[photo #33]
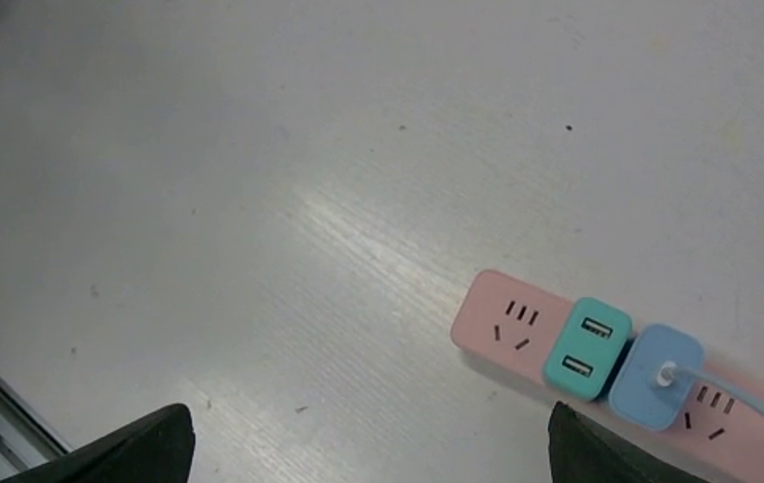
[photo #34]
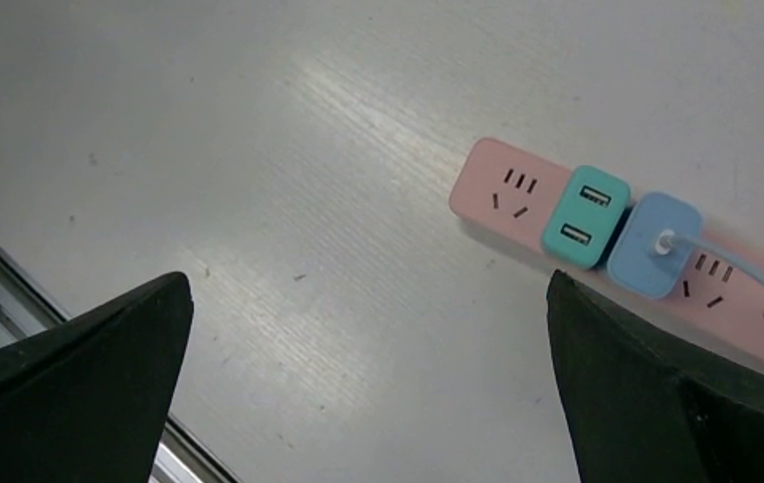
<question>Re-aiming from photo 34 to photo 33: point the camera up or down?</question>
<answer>Up.</answer>
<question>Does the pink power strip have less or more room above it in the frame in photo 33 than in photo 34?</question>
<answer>More.</answer>
